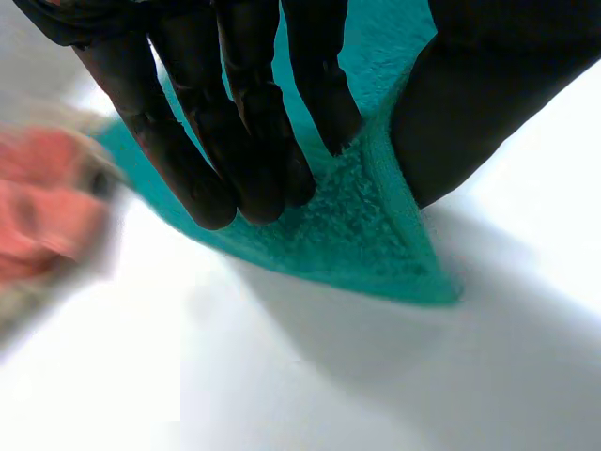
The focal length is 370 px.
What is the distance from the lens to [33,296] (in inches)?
10.30

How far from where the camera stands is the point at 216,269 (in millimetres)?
233

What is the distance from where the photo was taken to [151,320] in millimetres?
230

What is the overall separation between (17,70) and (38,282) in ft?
1.53

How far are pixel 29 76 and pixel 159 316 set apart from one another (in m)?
0.55

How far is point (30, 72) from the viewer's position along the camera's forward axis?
0.56m

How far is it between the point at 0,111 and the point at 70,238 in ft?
1.56

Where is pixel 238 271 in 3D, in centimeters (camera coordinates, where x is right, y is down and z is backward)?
(-3.8, 2.6, -22.6)

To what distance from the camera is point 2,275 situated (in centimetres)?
25.0

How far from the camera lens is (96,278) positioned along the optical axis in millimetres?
260

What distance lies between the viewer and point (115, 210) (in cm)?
29.0

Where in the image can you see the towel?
(367,225)

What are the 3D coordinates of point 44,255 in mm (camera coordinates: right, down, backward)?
(-178, 18, -253)

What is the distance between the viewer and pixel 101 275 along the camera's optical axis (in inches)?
10.25
